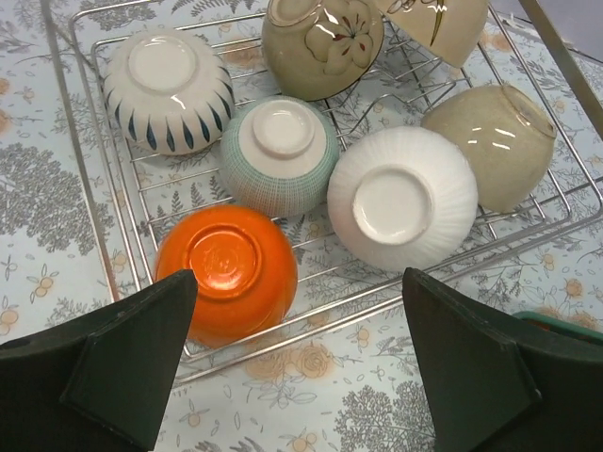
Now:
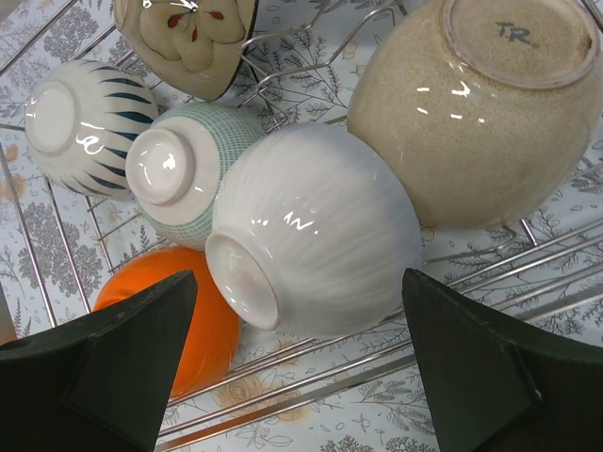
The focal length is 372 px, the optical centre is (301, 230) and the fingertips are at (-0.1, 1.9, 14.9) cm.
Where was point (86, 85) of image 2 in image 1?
[204, 52]
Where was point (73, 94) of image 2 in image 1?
[194, 54]
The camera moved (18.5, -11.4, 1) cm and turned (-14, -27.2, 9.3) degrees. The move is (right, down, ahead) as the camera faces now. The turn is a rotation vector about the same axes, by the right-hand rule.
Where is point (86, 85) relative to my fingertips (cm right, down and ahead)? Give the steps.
Match in image 1: (204, 52)
Lens distortion: small
Without the rotation = (204, 52) rotated by (14, 27.2, -9.3) degrees = (343, -63)
Shift in x = 343 - 86 = 257 px
Pixels from centre = 343 - 301 = 42 px
Depth = (focal length * move right - pixels from centre * move ahead) / shift = (372 * 18.5 - 42 * 1) / 257 = (6882 - 42) / 257 = 6840 / 257 = 26.6 cm
Right of the camera ~ -15.7 cm
Down from the camera ~ -10.5 cm
From the fingertips = (right, down, depth) - fingertips = (-15.7, -10.5, 26.6) - (-0.1, 1.9, 14.9) = (-15.6, -12.4, 11.7) cm
Is that point where the fingertips would close? no
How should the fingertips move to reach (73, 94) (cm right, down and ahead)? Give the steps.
Match in image 1: (194, 54)
Lens distortion: small
Without the rotation = (194, 54) rotated by (14, 27.2, -9.3) degrees = (334, -56)
Shift in x = 334 - 73 = 261 px
Pixels from centre = 334 - 301 = 33 px
Depth = (focal length * move right - pixels from centre * move ahead) / shift = (372 * 18.5 - 33 * 1) / 261 = (6882 - 33) / 261 = 6849 / 261 = 26.2 cm
Right of the camera ~ -16.4 cm
Down from the camera ~ -9.7 cm
From the fingertips = (right, down, depth) - fingertips = (-16.4, -9.7, 26.2) - (-0.1, 1.9, 14.9) = (-16.3, -11.6, 11.3) cm
Is that point where the fingertips would close? no
